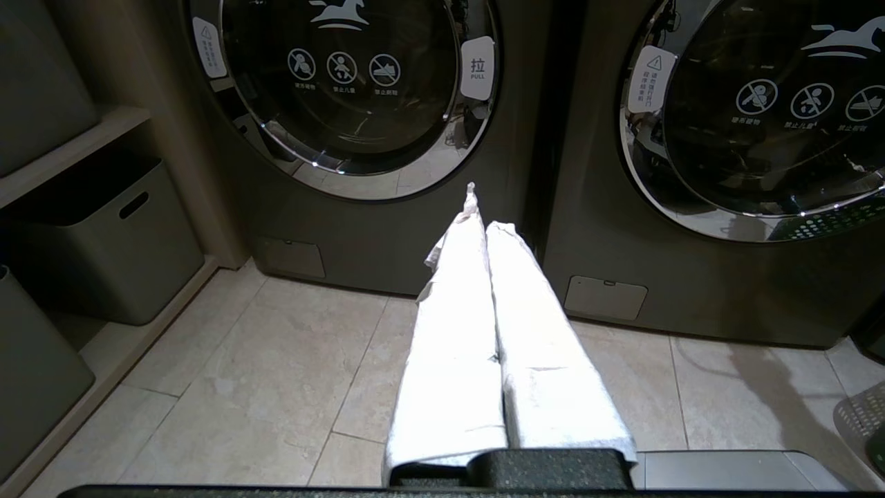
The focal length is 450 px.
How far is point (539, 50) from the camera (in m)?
0.72
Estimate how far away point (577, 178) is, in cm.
83.5
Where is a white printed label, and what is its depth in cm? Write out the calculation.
Location: (655, 61)
Edges: (632, 76), (665, 86)
Span in pixels = √((665 − 632)² + (86 − 76)²) = 34 px
Actual span ≈ 5.4 cm
Depth = focal length × actual span / span in pixels = 450 × 5.4 / 34 = 71.5 cm
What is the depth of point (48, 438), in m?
0.82
